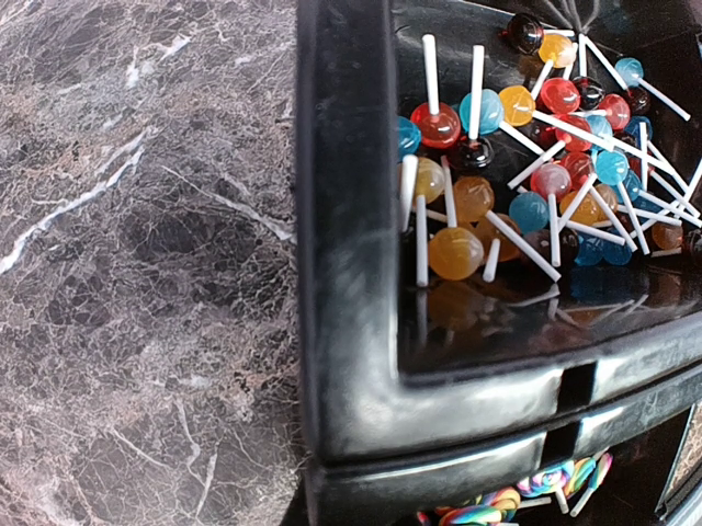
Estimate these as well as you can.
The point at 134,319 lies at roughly 17 cm from the camera.
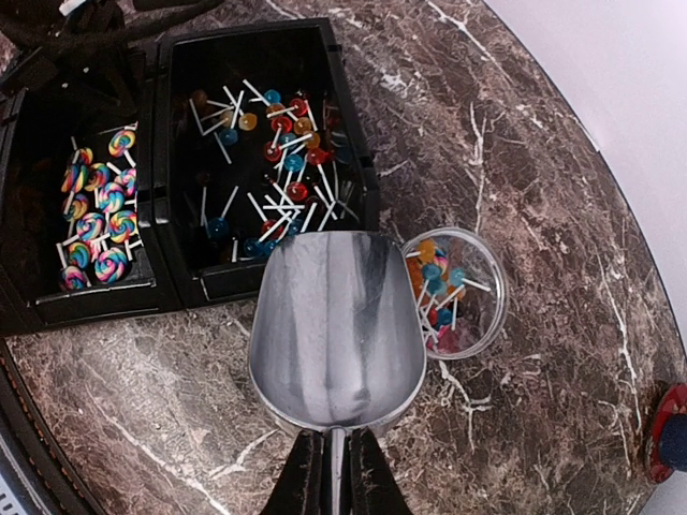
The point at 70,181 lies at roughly 24 cm from the camera.
